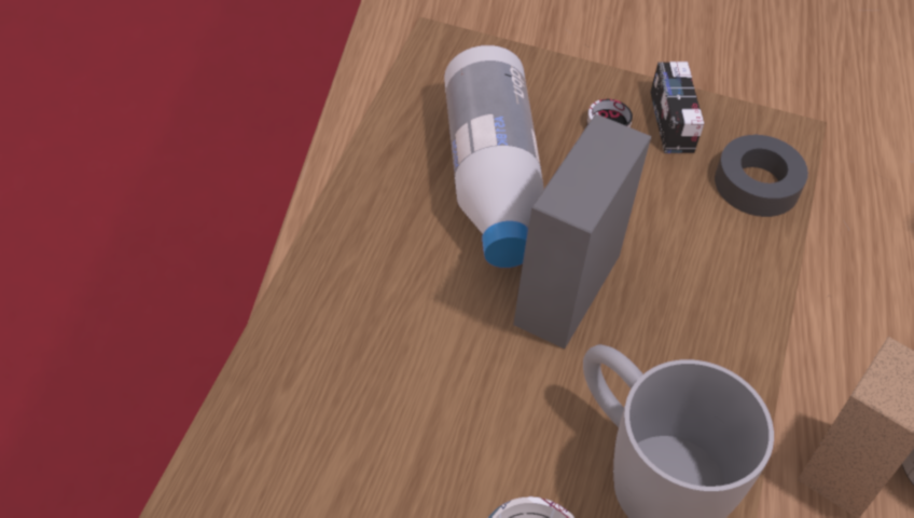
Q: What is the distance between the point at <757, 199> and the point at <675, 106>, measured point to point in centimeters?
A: 9 cm.
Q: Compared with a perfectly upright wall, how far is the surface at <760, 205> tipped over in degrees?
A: 0 deg.
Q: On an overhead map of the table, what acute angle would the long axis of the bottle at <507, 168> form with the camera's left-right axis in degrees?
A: 85 deg.
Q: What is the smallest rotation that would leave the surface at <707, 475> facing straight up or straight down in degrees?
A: 0 deg.
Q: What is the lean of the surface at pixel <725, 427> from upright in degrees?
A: 5 deg.
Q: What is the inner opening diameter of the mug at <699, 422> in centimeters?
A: 7 cm.
